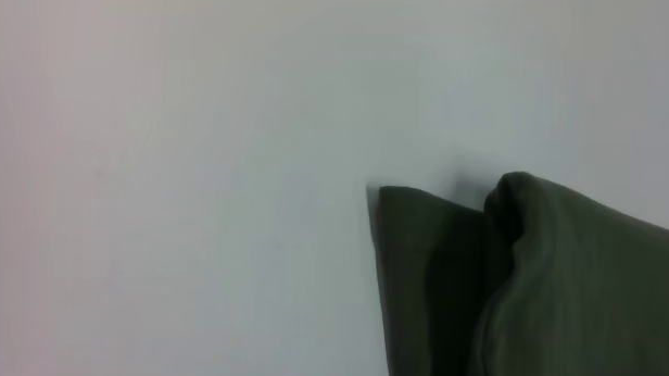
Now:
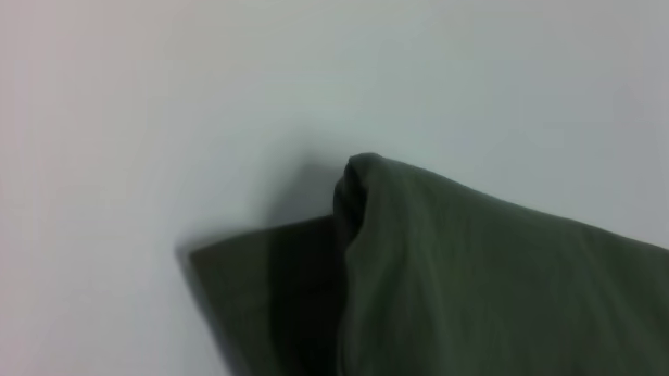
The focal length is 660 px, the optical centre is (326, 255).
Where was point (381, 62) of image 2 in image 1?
[515, 91]
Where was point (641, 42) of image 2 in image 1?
out of view
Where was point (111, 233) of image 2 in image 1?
[331, 222]
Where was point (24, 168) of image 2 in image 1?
[276, 171]
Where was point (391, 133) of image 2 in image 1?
[524, 149]
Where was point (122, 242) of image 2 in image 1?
[338, 229]
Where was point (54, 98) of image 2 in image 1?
[292, 118]
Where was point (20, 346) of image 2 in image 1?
[279, 302]
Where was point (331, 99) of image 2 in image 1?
[478, 121]
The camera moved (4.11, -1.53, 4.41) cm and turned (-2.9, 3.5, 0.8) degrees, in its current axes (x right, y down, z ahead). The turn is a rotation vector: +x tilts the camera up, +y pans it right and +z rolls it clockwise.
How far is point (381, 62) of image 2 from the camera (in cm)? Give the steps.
Match in image 1: (515, 91)
Lens distortion: small
Corrected for the turn = (515, 91) rotated by (2.9, -3.5, -0.8) degrees = (472, 56)
Shift in x = 472 - 381 = 91 px
Pixels from centre = 472 - 326 = 146 px
Depth = (focal length * move right - pixels from centre * move ahead) / shift = (660 * 4.11 - 146 * 4.41) / 91 = (2712.6 - 643.86) / 91 = 2068.74 / 91 = 22.7 cm
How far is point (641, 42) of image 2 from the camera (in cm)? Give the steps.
Match in image 1: out of view, so can't triangulate
Estimated depth ~ 37.6 cm
